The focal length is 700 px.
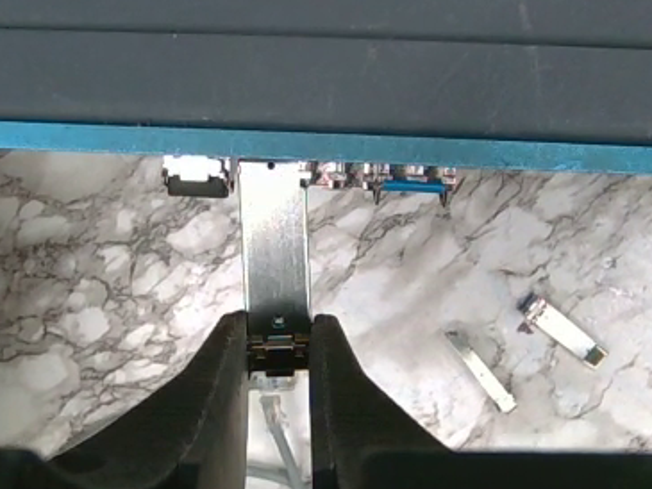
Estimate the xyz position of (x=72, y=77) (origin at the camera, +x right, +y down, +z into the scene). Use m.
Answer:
(-0.043, -0.028, 0.117)

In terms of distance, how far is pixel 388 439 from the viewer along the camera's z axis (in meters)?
0.083

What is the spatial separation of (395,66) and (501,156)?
0.023 meters

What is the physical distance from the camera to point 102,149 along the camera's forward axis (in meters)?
0.118

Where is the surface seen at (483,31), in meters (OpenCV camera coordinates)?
(0.026, -0.035, 0.114)

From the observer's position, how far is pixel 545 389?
0.421 m

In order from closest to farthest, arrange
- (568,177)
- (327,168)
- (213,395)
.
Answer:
(213,395) → (327,168) → (568,177)

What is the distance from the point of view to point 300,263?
0.493 ft

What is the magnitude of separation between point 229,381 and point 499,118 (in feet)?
0.199

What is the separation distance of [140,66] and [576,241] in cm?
35.0

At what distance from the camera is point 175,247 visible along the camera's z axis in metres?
0.433

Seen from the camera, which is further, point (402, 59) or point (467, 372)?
point (467, 372)

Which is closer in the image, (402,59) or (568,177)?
(402,59)

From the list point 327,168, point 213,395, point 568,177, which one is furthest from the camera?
point 568,177

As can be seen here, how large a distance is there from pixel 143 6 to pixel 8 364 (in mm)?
389

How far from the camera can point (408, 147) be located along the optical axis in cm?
11.7

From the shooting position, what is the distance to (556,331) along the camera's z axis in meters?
0.413

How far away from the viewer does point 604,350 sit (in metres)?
0.416

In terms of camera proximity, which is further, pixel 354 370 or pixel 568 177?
pixel 568 177

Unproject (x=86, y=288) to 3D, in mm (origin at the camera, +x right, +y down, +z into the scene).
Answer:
(-151, 28, 438)

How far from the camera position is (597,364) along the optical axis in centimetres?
41.5

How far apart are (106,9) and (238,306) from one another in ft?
1.070

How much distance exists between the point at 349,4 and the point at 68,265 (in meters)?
0.367
